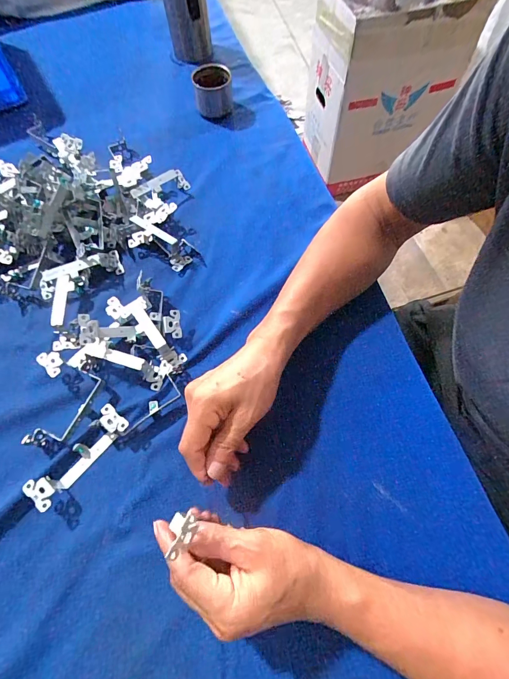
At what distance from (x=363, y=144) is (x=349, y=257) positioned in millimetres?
925

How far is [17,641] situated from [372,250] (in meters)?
0.50

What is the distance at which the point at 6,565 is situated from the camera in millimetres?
315

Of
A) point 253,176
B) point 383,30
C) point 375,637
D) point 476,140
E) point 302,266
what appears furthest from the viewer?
point 383,30

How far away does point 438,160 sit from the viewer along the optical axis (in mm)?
300

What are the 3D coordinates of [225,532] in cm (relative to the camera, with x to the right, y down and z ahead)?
(-2.3, 15.0, 26.4)

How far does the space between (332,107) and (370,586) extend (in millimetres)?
1165

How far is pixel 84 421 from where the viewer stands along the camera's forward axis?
36.3 centimetres

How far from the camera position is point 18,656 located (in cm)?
29.1

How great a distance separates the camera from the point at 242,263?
0.46m

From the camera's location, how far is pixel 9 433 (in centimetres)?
36.5

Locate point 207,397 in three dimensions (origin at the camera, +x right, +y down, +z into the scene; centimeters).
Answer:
(-4.1, 5.1, 29.5)

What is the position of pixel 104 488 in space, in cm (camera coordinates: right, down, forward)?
(-15.2, 15.1, 34.5)

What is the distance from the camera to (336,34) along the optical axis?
914 millimetres

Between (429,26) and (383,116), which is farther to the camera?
(383,116)

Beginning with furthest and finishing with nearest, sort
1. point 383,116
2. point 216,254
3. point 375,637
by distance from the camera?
point 383,116 > point 216,254 > point 375,637

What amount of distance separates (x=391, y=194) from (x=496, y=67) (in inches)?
4.78

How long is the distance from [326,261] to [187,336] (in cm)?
18.3

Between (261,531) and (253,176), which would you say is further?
(253,176)

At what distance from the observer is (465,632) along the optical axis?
0.25 metres

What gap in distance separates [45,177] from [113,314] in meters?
0.19

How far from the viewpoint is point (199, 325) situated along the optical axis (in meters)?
0.42

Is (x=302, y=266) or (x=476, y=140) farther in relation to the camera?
(x=302, y=266)
